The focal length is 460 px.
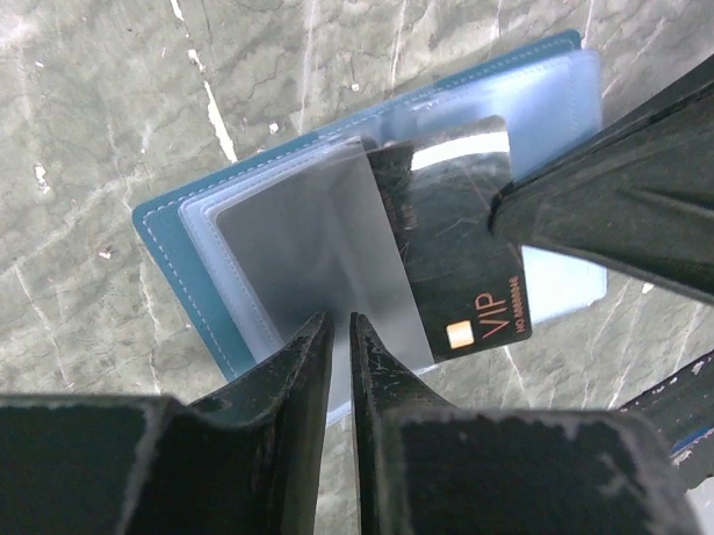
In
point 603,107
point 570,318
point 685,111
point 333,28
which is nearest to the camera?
point 685,111

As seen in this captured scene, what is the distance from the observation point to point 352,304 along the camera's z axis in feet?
0.501

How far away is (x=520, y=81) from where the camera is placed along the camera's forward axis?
147mm

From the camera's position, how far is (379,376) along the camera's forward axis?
0.092 m

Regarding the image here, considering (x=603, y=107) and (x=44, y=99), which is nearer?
(x=44, y=99)

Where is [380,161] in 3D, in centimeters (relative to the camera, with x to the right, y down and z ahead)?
(0.7, -3.2, 13.6)

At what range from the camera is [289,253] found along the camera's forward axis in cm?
14.0

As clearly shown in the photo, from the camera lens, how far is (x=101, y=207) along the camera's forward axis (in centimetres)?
12.6

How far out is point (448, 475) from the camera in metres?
0.031

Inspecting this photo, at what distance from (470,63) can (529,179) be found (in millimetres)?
49

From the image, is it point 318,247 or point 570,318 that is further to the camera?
point 570,318

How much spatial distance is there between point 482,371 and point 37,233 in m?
0.174

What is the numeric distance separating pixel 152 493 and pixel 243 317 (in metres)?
0.114

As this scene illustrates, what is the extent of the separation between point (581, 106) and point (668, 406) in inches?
8.53

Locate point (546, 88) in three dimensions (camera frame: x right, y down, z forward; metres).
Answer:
(0.063, -0.059, 0.150)

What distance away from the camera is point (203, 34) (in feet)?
0.401

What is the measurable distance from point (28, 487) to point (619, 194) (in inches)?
5.16

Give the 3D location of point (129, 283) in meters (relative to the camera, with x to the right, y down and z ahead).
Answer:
(-0.068, 0.005, 0.136)

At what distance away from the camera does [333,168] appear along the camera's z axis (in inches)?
5.30

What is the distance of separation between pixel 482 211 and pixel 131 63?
0.356 ft

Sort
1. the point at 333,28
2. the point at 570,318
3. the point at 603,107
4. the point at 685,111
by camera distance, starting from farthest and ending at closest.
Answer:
the point at 570,318
the point at 603,107
the point at 333,28
the point at 685,111

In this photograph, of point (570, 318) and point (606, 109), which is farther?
point (570, 318)

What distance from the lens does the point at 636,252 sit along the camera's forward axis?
124mm
